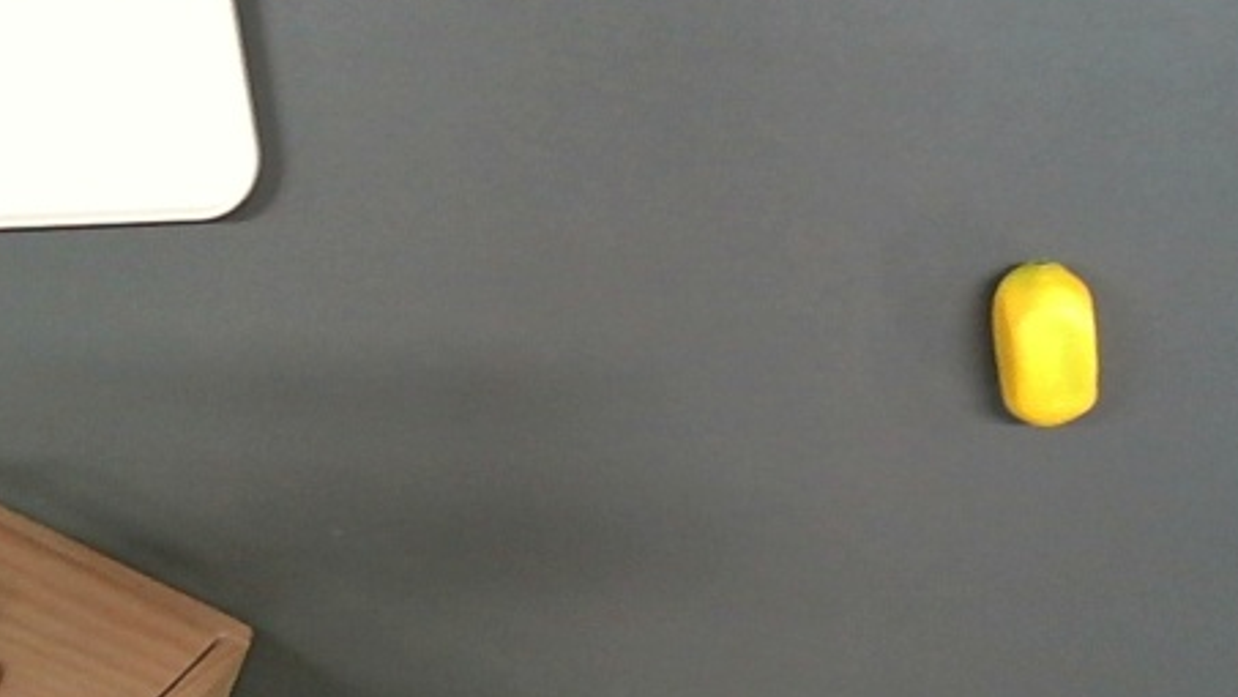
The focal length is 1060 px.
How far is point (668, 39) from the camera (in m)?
0.500
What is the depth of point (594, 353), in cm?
55.4
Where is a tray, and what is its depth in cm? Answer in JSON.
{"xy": [36, 47], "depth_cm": 51.7}
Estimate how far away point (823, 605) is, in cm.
59.5
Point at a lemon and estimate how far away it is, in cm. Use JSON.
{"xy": [1048, 343], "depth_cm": 49.1}
